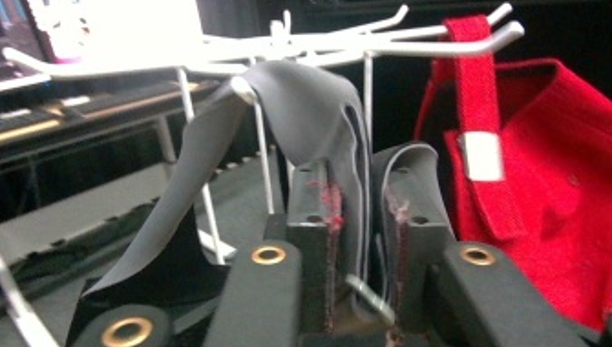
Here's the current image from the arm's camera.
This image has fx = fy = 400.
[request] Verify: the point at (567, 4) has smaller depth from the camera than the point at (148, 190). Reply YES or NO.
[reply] YES.
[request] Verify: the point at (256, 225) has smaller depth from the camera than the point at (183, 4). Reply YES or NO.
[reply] NO.
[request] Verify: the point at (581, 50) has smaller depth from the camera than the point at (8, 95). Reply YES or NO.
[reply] YES.
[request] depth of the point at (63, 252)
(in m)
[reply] 1.96 m.
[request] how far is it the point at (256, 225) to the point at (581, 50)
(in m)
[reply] 1.51 m.
